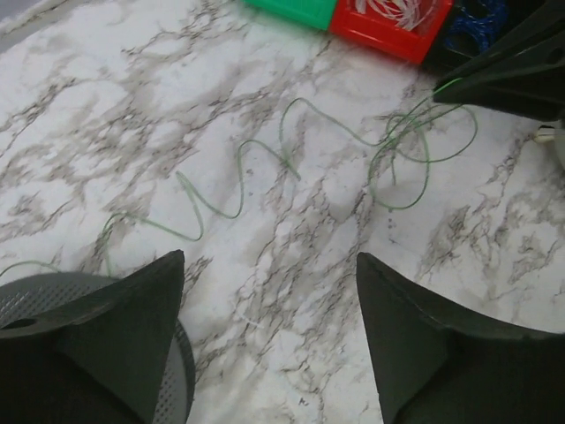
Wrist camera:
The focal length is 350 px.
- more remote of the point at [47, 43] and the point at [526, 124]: the point at [526, 124]
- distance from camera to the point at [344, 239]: 386 mm
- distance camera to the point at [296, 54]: 430 mm
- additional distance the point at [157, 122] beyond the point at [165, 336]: 262 mm
